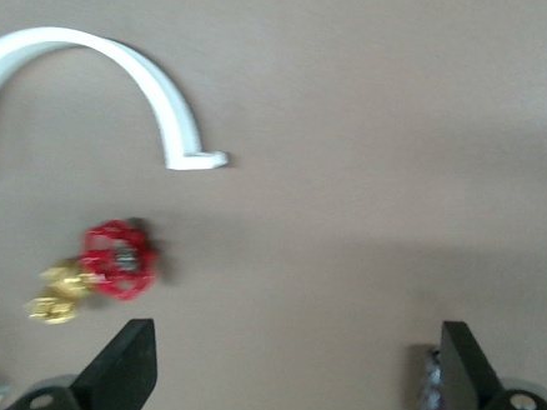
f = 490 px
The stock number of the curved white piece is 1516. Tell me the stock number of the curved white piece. Its stock number is 1516.
Which way should the end effector shift to line up with the red-handled valve near column 101, row 269, left or right? left
Along the direction of approach, how far does the red-handled valve near column 101, row 269 lie ahead of the tips? around 11.8 centimetres
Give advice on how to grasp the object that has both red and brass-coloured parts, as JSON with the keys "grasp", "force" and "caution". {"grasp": "close the jaws around opposite sides of the metal body", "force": "firm but moderate", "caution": "avoid gripping only the red part, which may turn"}
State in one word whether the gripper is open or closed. Open
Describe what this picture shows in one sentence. A slightly blurry view of a plain greyish-beige surface with a curved white piece and a brass-coloured valve with a red handle on it, and two black gripper fingers at the bottom edge.
